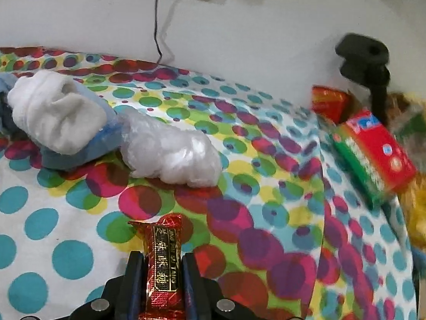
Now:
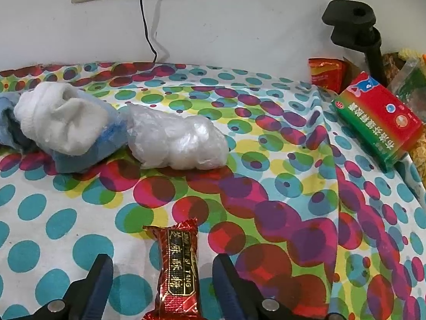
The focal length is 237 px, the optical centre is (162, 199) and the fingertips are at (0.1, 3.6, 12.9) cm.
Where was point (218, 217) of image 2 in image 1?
[201, 239]
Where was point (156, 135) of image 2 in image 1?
[151, 145]
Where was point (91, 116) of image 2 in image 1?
[88, 116]
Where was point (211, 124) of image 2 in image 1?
[208, 140]
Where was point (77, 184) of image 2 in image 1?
[62, 183]
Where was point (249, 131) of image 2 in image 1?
[244, 152]
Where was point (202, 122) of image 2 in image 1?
[200, 139]
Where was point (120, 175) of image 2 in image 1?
[108, 180]
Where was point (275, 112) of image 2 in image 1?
[271, 135]
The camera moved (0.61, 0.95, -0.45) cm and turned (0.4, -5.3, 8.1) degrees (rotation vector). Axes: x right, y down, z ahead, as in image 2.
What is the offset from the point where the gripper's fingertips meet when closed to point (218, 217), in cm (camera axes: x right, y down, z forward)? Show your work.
Match in image 1: (201, 239)
Lens distortion: small
With the camera's turn undone = (201, 239) rotated by (-0.4, 5.3, -8.1) degrees = (229, 234)
Disparity in y = 234 - 217 = 17 px
Pixels from centre = 234 - 199 = 35 px
Depth = (focal length · move down - pixels from centre · move ahead) / disparity = (237 · 0.95 - 35 · (-0.45)) / 17 = (225.15 - (-15.75)) / 17 = 240.9 / 17 = 14.2 cm
Right of the camera = (x - centre x) · depth / focal length = (218 - 162) · 14.2 / 237 = 3.4 cm
Down from the camera = (y - centre y) · depth / focal length = (217 - 199) · 14.2 / 237 = 1.1 cm
From the fingertips = (right, down, depth) - fingertips = (3.4, 1.1, 14.2) - (0.1, 3.6, 12.9) = (3.3, -2.5, 1.3) cm
Between the fingers? no
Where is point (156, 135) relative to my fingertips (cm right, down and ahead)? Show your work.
Match in image 1: (151, 145)
Lens distortion: too large to triangulate
Depth by eye ≈ 15.0 cm
Right of the camera = (x - centre x) · depth / focal length = (156 - 162) · 15.0 / 237 = -0.4 cm
Down from the camera = (y - centre y) · depth / focal length = (135 - 199) · 15.0 / 237 = -4.1 cm
From the fingertips = (right, down, depth) - fingertips = (-0.4, -4.1, 15.0) - (0.1, 3.6, 12.9) = (-0.5, -7.7, 2.1) cm
Between the fingers? no
